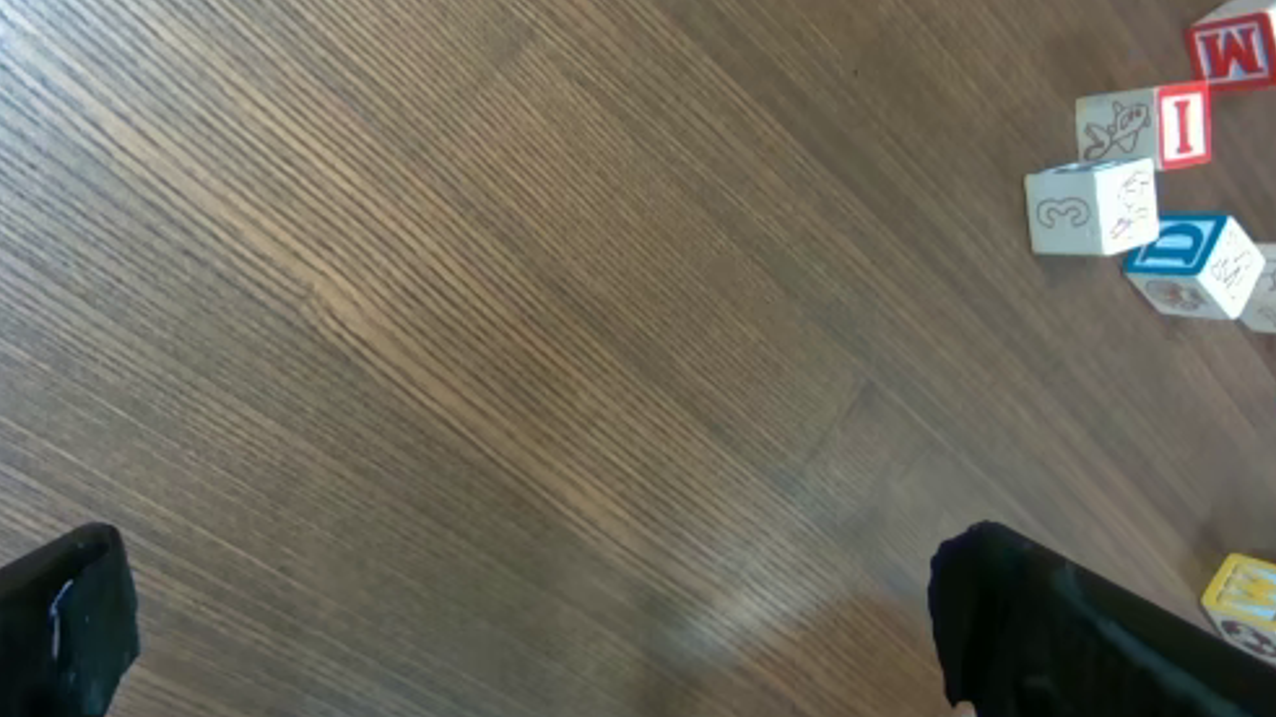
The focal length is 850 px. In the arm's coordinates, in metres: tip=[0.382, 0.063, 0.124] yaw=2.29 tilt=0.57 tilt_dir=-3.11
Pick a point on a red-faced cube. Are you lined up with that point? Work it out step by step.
Red-faced cube: pixel (1259, 37)
Spot straight below the gripper: (348, 382)
Error right in the picture ≈ 0.346 m
Error up in the picture ≈ 0.121 m
Picture right, in the arm's axes = (cos(yaw), sin(yaw)) = (cos(2.29), sin(2.29)) = (-0.659, 0.752)
Picture up, in the arm's axes = (-sin(yaw), cos(yaw)) = (-0.752, -0.659)
Move = error right × picture right + error up × picture up = 0.346 × (-0.659, 0.752) + 0.121 × (-0.752, -0.659) = (-0.319, 0.180) m
Goal = tip + move = (0.382, 0.063) + (-0.319, 0.180) = (0.063, 0.243) m
Distance to move = √((-0.319)² + 0.180²) = 0.366 m
Lined up (within 0.02 m)? 0.366 ≥ 0.02, so no
